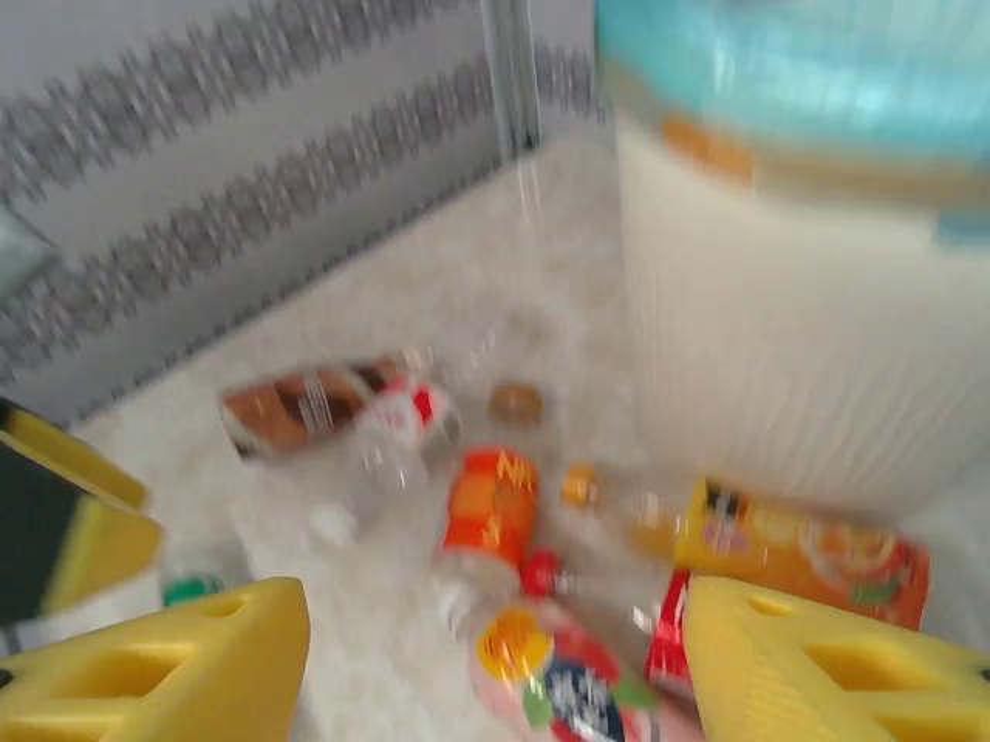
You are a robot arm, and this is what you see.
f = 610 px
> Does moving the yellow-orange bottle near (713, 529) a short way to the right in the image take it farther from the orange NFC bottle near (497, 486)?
yes
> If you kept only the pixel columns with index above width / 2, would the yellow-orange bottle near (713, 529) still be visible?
yes
